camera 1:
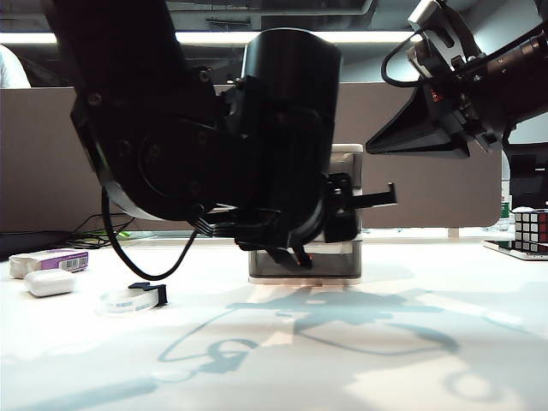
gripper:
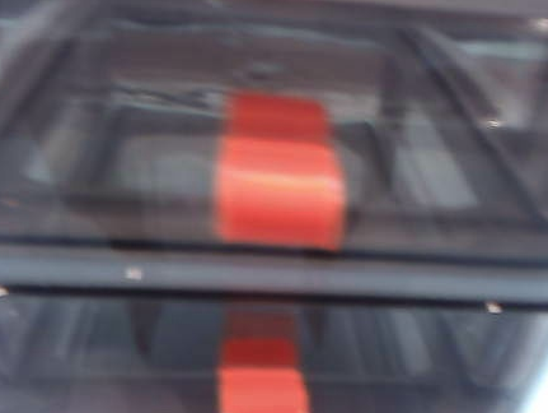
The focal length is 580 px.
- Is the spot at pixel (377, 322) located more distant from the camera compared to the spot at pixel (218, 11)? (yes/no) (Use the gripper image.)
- Yes.
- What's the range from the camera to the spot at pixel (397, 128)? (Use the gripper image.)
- 92 mm.
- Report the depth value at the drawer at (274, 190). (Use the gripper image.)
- 80 mm.
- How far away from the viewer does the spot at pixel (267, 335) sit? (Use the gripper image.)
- 115 mm.
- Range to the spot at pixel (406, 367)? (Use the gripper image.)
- 120 mm.
